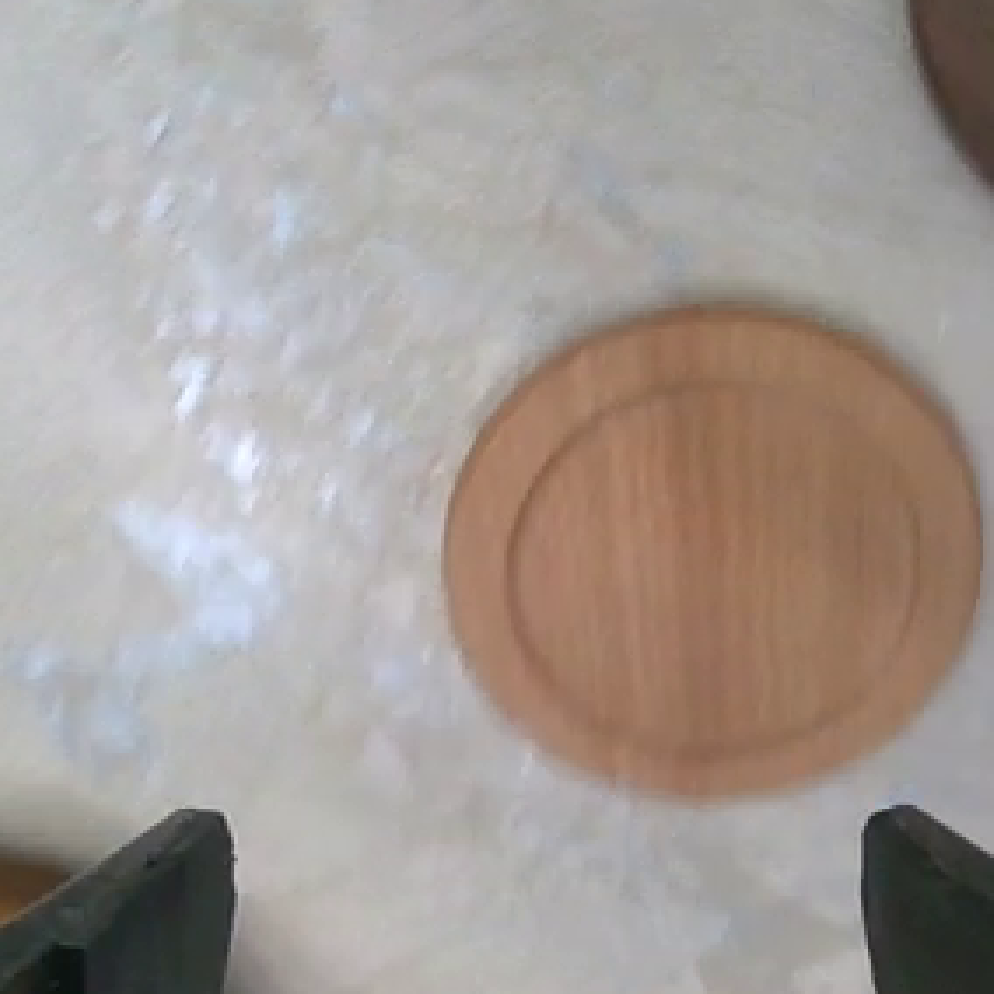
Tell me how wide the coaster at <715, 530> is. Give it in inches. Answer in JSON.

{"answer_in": 3.5}

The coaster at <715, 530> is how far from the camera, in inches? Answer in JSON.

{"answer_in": 9.0}

